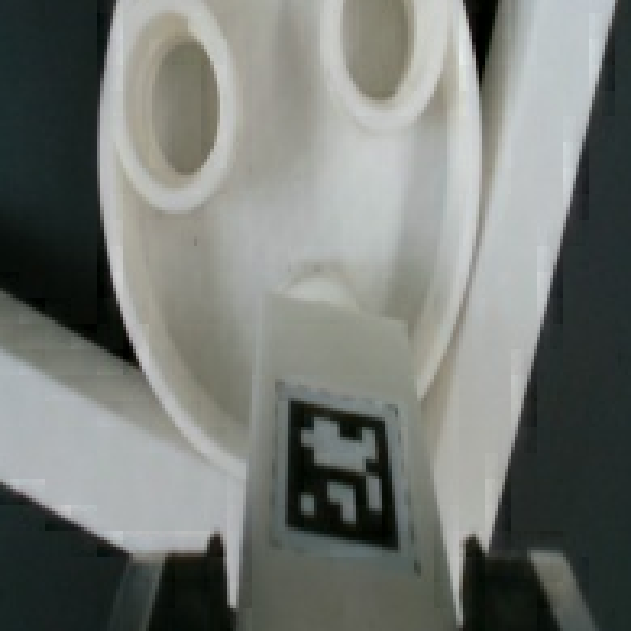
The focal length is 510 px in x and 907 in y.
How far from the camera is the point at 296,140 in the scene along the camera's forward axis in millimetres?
157

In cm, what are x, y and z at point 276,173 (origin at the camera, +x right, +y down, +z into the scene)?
(-1.2, -2.5, 15.8)

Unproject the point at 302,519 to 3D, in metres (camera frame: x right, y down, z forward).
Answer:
(-0.002, 0.017, 0.074)

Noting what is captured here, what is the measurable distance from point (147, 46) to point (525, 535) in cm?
15.1

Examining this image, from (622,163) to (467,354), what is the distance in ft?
0.236

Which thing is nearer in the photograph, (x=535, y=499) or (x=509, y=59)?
(x=509, y=59)

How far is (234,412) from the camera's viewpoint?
161mm

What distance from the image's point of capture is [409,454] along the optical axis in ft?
0.274

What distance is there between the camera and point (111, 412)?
0.468 feet

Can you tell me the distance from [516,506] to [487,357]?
0.051 m

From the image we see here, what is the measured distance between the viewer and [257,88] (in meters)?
0.156

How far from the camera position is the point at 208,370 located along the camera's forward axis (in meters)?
0.160

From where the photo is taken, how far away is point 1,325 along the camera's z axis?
150mm

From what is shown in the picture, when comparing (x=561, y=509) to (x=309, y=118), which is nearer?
(x=309, y=118)

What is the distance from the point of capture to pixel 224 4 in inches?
6.00

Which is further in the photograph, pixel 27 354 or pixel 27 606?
pixel 27 606

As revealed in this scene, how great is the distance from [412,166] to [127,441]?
0.311 feet

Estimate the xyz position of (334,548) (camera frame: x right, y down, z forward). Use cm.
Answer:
(0.3, 1.9, 7.2)

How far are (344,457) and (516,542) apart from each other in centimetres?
12.0

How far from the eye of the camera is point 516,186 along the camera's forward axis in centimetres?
13.8

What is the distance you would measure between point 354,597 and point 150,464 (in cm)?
9.0
